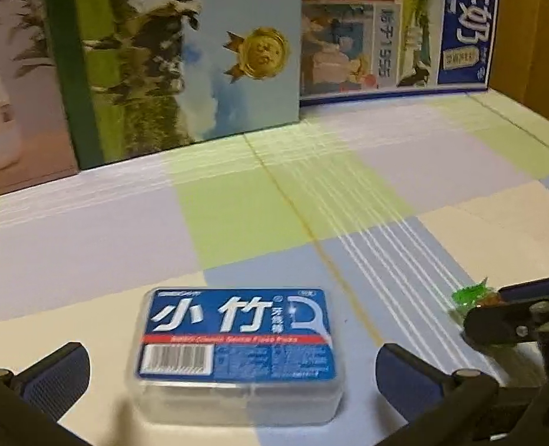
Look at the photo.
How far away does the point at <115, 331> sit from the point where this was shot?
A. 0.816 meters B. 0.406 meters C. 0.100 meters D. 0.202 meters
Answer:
D
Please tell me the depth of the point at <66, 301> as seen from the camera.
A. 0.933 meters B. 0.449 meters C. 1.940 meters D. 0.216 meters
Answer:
D
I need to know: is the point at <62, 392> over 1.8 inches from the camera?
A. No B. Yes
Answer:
B
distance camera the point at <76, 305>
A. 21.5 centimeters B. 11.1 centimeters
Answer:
A
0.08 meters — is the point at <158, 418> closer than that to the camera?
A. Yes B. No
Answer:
B
